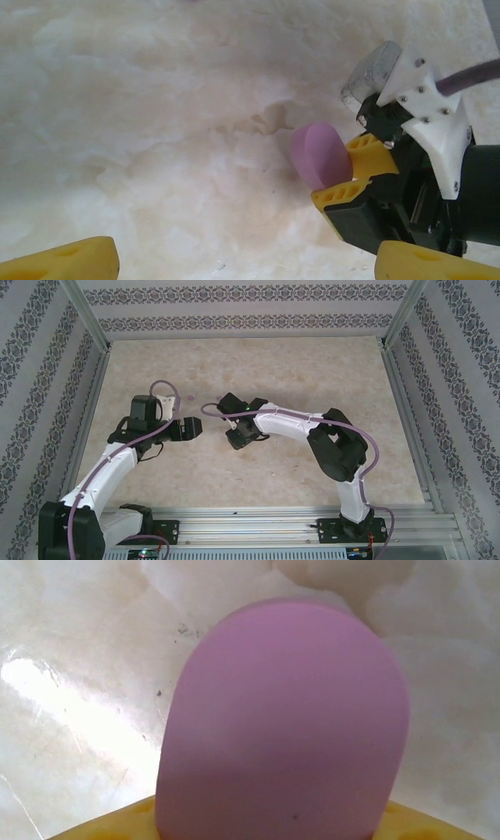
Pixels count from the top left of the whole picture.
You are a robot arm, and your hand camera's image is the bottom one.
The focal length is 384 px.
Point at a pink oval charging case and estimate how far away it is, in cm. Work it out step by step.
Pixel: (285, 753)
Edge pixels: (166, 726), (393, 782)
Size in the image = √((393 − 166)² + (782 − 726)²) = 234 px
Real size ≈ 4.1 cm
Distance from the camera = focal length × real size / size in the image = 384 × 4.1 / 234 = 6.7 cm
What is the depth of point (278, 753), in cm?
6.5
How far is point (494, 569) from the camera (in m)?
0.102
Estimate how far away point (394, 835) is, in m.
0.069
